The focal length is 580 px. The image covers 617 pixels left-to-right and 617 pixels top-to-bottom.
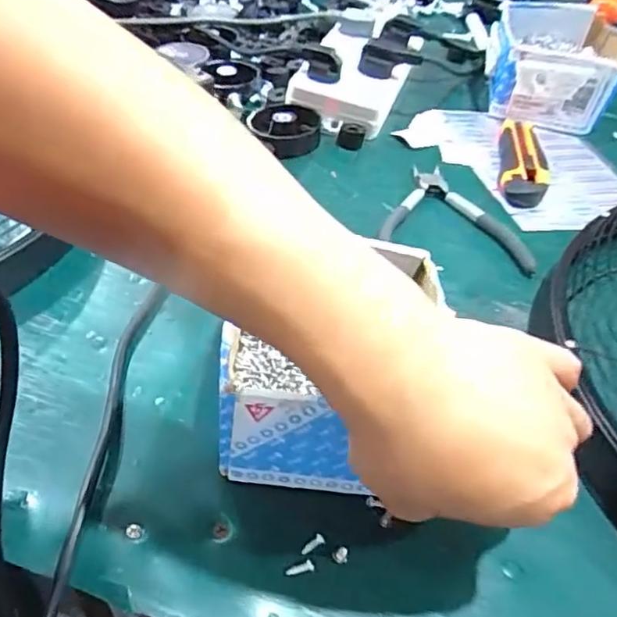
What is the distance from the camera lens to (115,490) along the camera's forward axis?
0.926ft

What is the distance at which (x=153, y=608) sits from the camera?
24.4 cm

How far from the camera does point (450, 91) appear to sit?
696 millimetres

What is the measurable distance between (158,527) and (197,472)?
3.6 cm

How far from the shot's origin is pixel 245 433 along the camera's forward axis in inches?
10.58

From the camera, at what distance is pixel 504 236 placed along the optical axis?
19.59 inches

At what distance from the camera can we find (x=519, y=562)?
29.3cm

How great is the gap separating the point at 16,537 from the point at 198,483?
0.09m

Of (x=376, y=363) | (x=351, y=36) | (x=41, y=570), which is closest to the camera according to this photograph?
(x=376, y=363)

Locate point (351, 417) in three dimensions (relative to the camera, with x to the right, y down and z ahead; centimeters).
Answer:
(1.4, 3.8, 19.8)

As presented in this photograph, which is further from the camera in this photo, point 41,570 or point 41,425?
point 41,425

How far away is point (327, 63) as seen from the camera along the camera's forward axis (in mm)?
578

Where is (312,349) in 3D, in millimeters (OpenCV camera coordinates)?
(1, 14, 188)

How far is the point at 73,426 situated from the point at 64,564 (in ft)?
0.27

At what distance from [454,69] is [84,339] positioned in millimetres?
530

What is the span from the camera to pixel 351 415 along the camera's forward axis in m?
0.20

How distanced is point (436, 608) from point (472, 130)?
1.628ft

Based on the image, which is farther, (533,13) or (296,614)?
(533,13)

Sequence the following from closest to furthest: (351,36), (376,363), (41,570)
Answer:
(376,363), (41,570), (351,36)

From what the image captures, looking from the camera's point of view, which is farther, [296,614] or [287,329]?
[296,614]

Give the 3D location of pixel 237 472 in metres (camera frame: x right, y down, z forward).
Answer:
(-0.037, 0.085, 0.292)

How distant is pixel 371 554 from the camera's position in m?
0.28

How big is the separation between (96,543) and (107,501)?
2.2 centimetres
